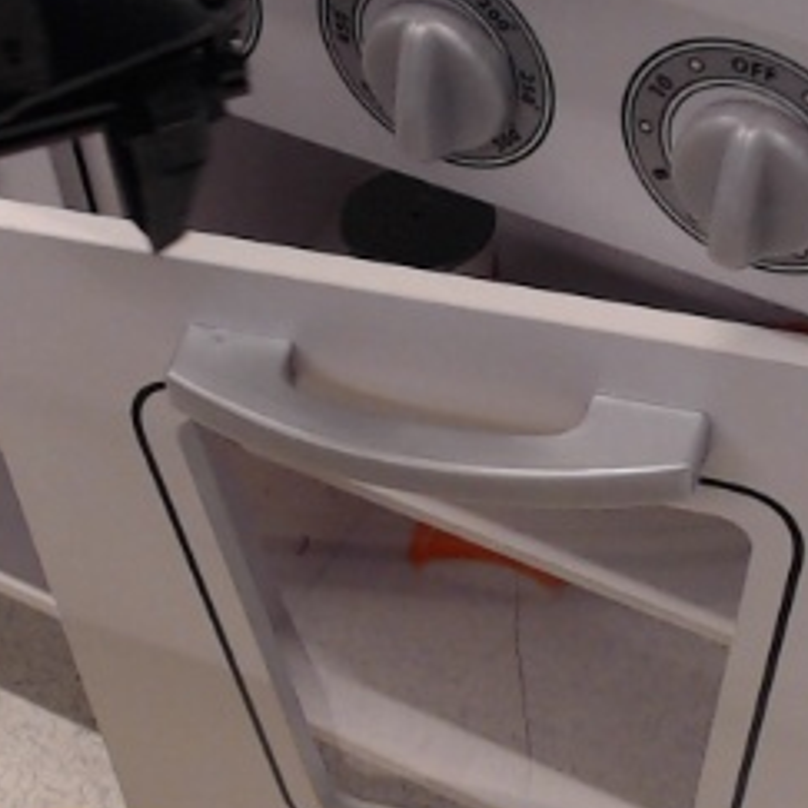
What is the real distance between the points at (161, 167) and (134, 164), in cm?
0.6
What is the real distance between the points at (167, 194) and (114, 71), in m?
0.040
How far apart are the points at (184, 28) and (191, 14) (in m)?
0.003
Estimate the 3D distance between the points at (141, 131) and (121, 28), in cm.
2.1
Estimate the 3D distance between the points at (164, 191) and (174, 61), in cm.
3.2
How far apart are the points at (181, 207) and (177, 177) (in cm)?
1.3
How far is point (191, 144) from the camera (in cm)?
39.1
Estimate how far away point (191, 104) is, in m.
0.383
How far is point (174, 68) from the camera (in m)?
0.383
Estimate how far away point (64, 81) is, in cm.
36.5
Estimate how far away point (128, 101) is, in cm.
38.6
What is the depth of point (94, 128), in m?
0.392
